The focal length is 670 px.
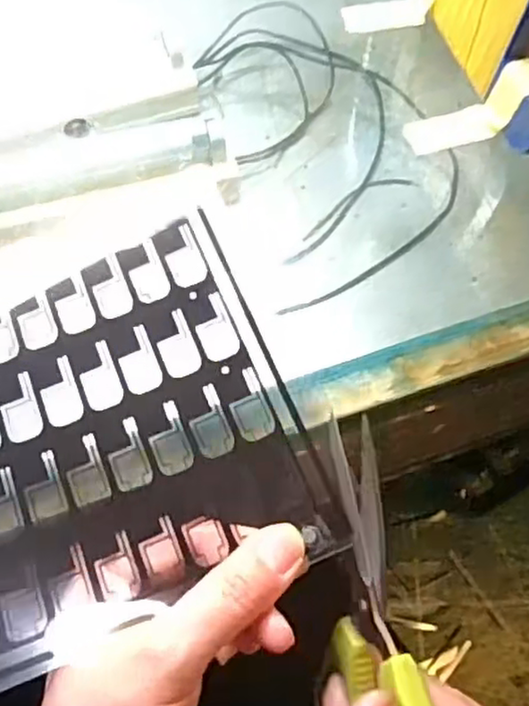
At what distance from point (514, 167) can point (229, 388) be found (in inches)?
15.29

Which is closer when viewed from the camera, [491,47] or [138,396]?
[138,396]

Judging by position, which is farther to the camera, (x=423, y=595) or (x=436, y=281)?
(x=423, y=595)

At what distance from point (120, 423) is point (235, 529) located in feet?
0.20

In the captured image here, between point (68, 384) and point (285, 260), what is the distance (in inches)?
10.51

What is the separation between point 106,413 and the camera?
25.9 centimetres

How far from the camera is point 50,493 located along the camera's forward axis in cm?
24.8

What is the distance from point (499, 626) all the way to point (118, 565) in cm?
88.5

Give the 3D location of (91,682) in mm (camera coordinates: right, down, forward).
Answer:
(-55, 103, 210)

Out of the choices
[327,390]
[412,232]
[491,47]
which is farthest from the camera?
[412,232]

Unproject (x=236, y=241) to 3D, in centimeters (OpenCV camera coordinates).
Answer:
(-2.2, -8.3, 49.6)

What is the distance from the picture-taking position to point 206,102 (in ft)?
1.89

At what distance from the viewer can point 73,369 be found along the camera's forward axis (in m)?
0.26

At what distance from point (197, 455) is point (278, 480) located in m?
0.03

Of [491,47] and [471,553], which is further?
[471,553]

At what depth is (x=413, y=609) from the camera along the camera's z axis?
39.22 inches

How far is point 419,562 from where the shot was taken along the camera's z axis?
100.7cm

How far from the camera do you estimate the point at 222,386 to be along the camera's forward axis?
10.26 inches

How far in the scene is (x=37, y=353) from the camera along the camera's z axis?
10.51 inches

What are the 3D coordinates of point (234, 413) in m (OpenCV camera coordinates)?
(-0.012, 0.023, 0.257)

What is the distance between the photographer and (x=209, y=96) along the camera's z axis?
1.894 ft

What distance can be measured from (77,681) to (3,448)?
0.291 feet

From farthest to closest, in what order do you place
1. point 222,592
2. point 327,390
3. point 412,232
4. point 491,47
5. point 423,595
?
point 423,595 > point 412,232 > point 491,47 > point 327,390 > point 222,592
